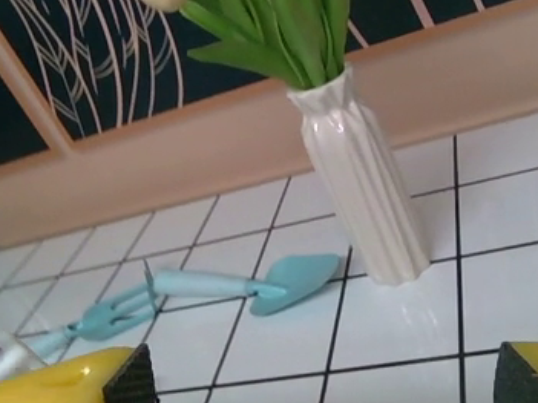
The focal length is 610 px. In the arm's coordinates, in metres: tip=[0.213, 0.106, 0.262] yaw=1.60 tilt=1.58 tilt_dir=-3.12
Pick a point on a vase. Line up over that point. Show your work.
Vase: pixel (351, 158)
Where the gripper would land: below the image
Error right in the image ≈ -0.025 m
Error up in the image ≈ 0.320 m
Image right, in the arm's axes = (cos(yaw), sin(yaw)) = (cos(1.60), sin(1.60)) = (-0.029, 1.000)
Image up, in the arm's axes = (-sin(yaw), cos(yaw)) = (-1.000, -0.029)
Move = error right × image right + error up × image up = -0.025 × (-0.029, 1.000) + 0.320 × (-1.000, -0.029) = (-0.319, -0.034) m
Target = tip + move = (0.213, 0.106) + (-0.319, -0.034) = (-0.106, 0.072) m
Distance to move = √((-0.319)² + (-0.034)²) = 0.321 m
Lined up already (within 0.02 m)? 0.321 ≥ 0.02, so no
